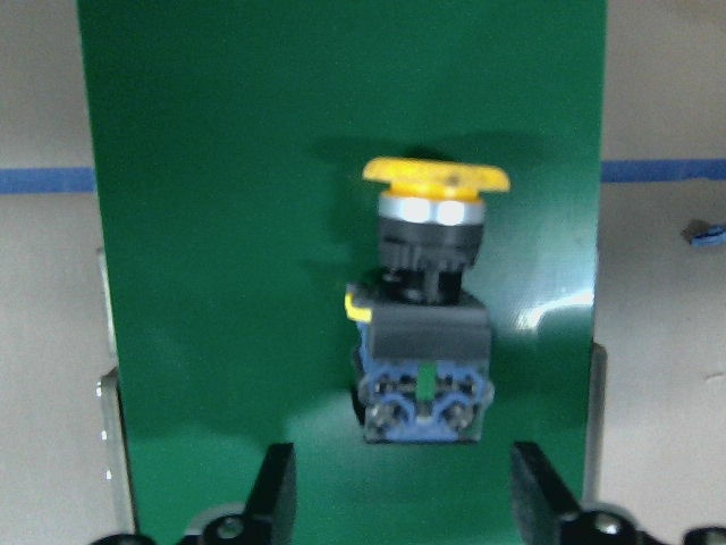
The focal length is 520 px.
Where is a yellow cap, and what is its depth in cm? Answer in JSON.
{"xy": [435, 181], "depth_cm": 13.6}
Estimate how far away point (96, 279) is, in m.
0.22
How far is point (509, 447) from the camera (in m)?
0.18
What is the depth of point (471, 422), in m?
0.14
